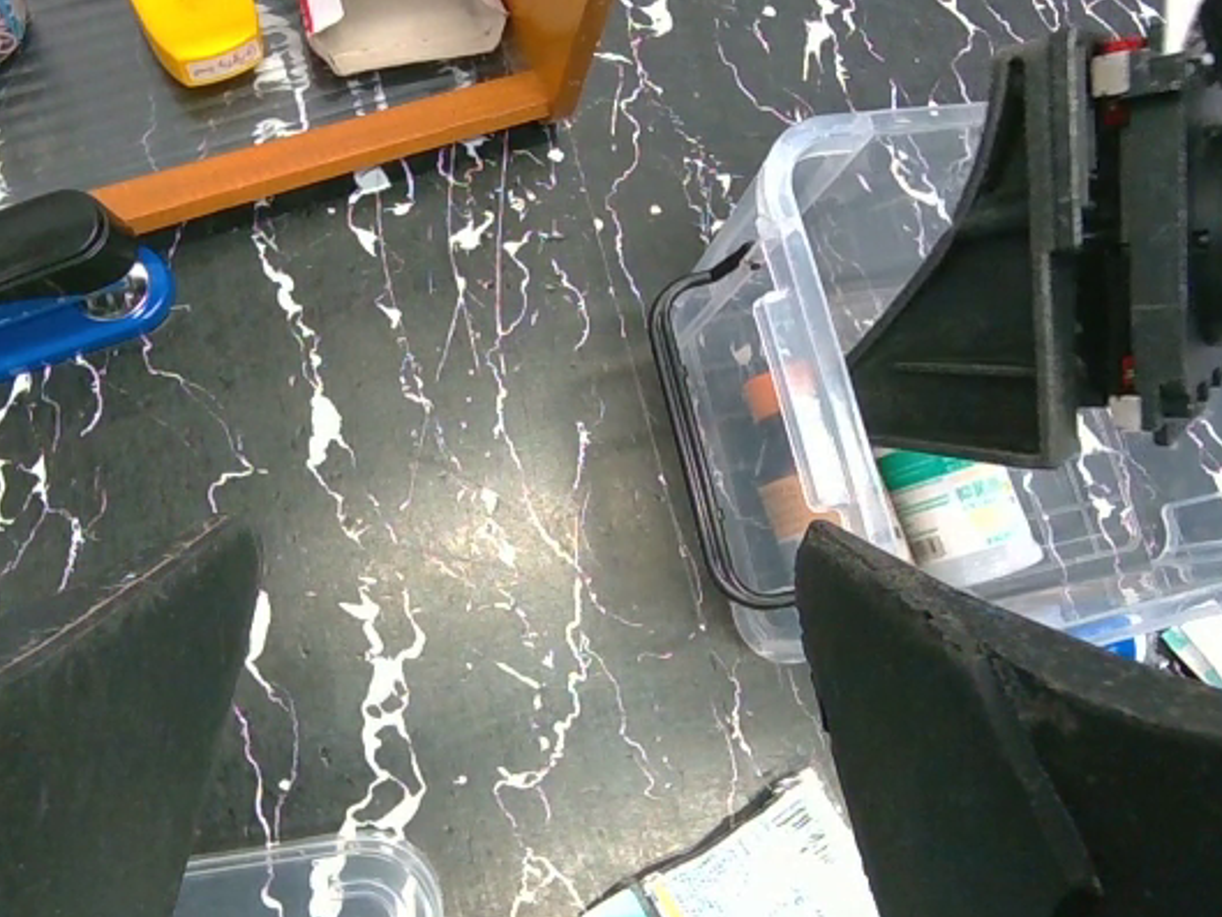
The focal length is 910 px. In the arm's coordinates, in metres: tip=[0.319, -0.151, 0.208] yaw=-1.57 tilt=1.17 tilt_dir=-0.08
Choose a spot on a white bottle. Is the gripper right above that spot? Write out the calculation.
White bottle: pixel (957, 507)
Going straight down, the gripper lands at: (435, 626)
Offset right in the picture ≈ 0.181 m
Offset up in the picture ≈ 0.041 m
Picture right, in the arm's axes = (cos(yaw), sin(yaw)) = (cos(-1.57), sin(-1.57)) = (0.001, -1.000)
Picture up, in the arm's axes = (-sin(yaw), cos(yaw)) = (1.000, 0.001)
Move = offset right * picture right + offset up * picture up = 0.181 * (0.001, -1.000) + 0.041 * (1.000, 0.001) = (0.041, -0.181) m
Target = tip + move = (0.319, -0.151) + (0.041, -0.181) = (0.360, -0.332) m
Distance to move = sqrt(0.041^2 + (-0.181)^2) = 0.186 m
Lined up (within 0.02 m)? 0.186 >= 0.02, so no
